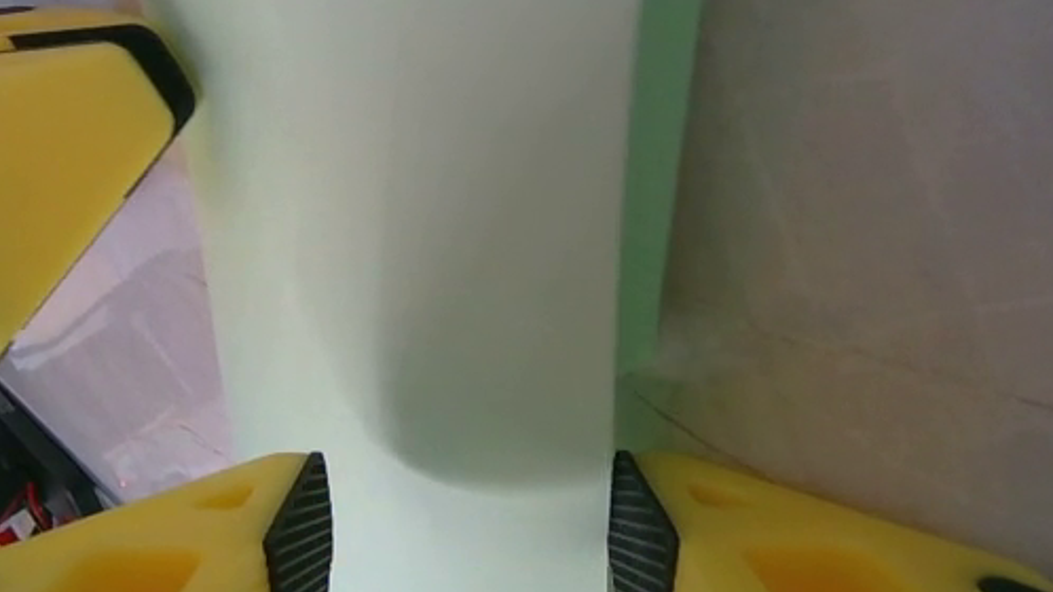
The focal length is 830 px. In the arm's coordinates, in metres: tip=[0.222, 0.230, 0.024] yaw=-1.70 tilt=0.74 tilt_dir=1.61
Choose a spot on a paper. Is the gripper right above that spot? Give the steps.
Paper: pixel (402, 51)
Where the gripper would land: (572, 394)
Error right in the picture ≈ -0.026 m
Error up in the picture ≈ 0.039 m
Picture right, in the arm's axes = (cos(yaw), sin(yaw)) = (cos(-1.70), sin(-1.70)) = (-0.129, -0.992)
Picture up, in the arm's axes = (-sin(yaw), cos(yaw)) = (0.992, -0.129)
Move = error right * picture right + error up * picture up = -0.026 * (-0.129, -0.992) + 0.039 * (0.992, -0.129) = (0.042, 0.021) m
Target = tip + move = (0.222, 0.230) + (0.042, 0.021) = (0.264, 0.251) m
Length of the move = sqrt(0.042^2 + 0.021^2) = 0.047 m
Lined up (within 0.02 m)? 0.047 >= 0.02, so no
